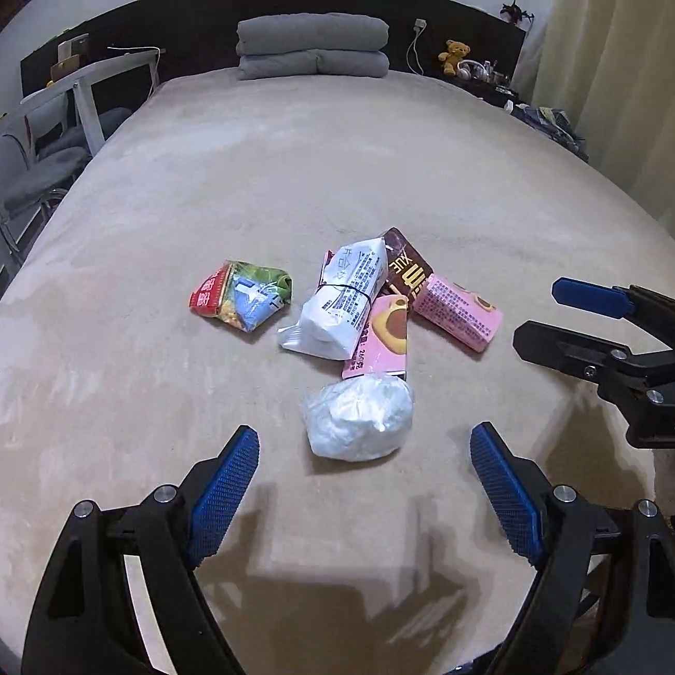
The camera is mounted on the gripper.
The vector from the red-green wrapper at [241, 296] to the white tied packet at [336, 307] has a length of 6.8 centimetres.
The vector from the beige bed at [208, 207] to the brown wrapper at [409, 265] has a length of 21.4 centimetres.
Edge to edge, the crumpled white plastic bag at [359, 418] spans 5.2 centimetres.
